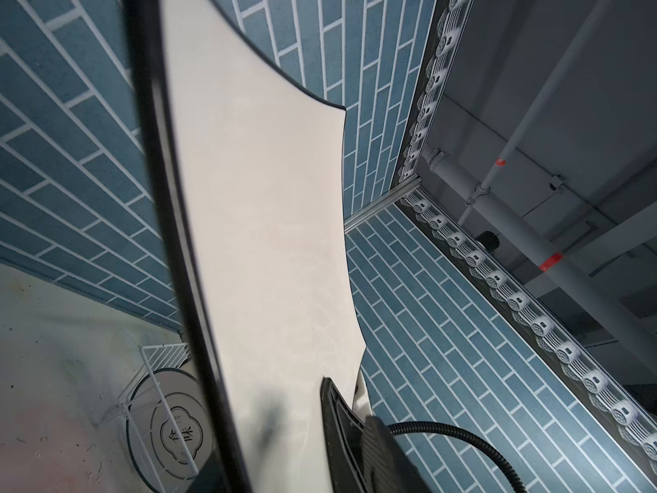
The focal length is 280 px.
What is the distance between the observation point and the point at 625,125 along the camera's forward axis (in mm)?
2125

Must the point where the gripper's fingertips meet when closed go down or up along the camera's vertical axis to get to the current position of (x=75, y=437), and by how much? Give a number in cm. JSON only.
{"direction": "down", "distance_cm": 17.6}

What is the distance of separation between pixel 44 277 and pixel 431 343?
898 millimetres

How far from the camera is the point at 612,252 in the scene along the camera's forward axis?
2.172 m

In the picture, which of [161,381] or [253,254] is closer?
[253,254]

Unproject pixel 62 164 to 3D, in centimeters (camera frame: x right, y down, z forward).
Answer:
(-36.8, -10.6, 36.0)

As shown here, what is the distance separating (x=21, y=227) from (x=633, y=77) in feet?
9.940

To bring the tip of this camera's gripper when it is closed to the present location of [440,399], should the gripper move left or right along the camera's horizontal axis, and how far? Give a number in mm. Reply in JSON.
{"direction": "right", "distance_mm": 306}

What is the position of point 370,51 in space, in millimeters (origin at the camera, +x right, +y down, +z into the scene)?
(74, -333, 550)

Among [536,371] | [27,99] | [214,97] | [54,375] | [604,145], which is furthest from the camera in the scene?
[604,145]

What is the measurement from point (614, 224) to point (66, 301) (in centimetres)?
330.5

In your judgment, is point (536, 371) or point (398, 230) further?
point (398, 230)

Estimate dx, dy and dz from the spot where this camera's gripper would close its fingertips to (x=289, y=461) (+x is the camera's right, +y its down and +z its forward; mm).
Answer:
(-5, 13, 3)

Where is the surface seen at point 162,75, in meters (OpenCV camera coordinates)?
(-0.030, -0.029, 0.050)

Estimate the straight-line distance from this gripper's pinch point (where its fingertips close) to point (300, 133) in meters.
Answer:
0.113

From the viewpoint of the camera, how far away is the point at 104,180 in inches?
15.97

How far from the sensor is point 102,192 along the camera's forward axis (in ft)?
1.362

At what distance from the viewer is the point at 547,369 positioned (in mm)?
760

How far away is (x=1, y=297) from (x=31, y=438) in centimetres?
18.6

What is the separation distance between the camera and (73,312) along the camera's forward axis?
437 millimetres

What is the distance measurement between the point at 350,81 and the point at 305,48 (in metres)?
0.127

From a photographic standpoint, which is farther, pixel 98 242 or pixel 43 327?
pixel 98 242

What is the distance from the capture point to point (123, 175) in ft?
1.377

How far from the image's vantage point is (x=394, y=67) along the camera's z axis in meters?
0.616

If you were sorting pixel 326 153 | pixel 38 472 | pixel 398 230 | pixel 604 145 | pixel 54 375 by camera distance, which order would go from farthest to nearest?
1. pixel 604 145
2. pixel 398 230
3. pixel 54 375
4. pixel 38 472
5. pixel 326 153

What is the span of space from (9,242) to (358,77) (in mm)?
643

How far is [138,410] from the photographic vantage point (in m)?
0.385
